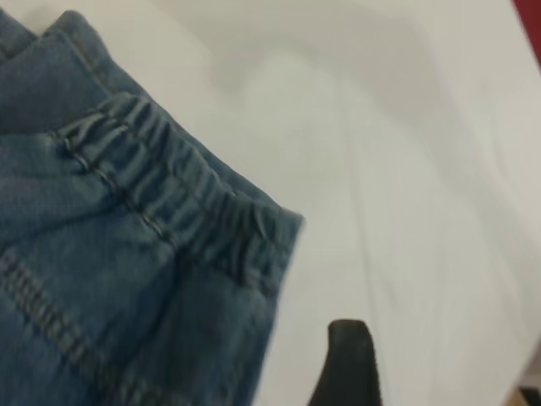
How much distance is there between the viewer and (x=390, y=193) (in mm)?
500

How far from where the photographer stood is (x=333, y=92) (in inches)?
18.82

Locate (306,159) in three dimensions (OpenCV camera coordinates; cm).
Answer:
(2.5, -3.0, 44.9)

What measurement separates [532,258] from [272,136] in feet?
1.062

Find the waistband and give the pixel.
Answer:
(179, 190)

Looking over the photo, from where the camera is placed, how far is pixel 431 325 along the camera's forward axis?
1.653 ft

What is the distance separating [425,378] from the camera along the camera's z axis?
488 mm

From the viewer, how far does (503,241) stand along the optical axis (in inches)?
23.10

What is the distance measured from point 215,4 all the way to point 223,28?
0.63 inches

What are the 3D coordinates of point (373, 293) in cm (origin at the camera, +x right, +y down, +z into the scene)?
(7.6, 6.6, 46.8)

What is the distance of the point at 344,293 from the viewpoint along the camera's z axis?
0.449m

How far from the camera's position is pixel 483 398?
0.531 meters

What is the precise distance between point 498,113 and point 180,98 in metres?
0.354

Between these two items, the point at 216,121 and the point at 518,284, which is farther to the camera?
the point at 518,284

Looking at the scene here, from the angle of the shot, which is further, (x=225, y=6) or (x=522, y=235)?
(x=522, y=235)

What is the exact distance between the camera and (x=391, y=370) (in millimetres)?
466

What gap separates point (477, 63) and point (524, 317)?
9.46 inches
